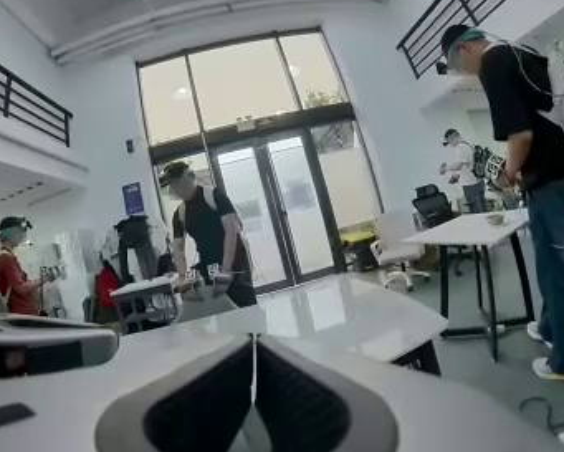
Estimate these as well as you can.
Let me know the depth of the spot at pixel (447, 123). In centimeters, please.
404.4 centimeters.
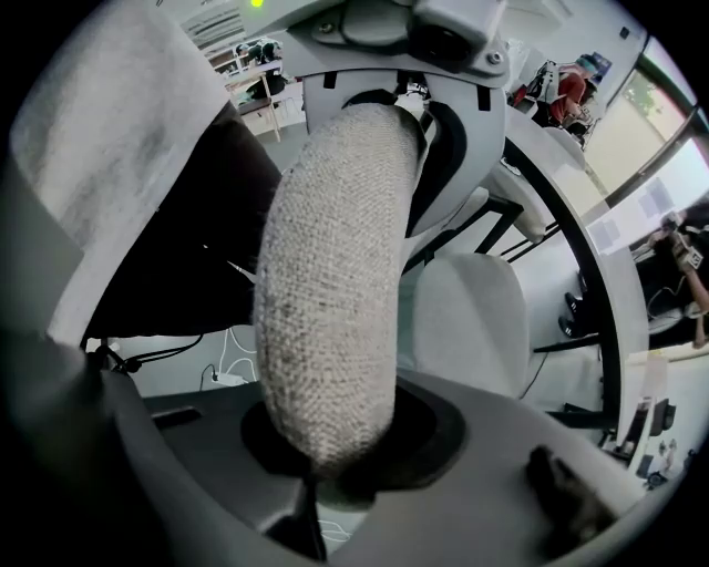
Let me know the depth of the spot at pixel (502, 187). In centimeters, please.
55.1 centimeters.
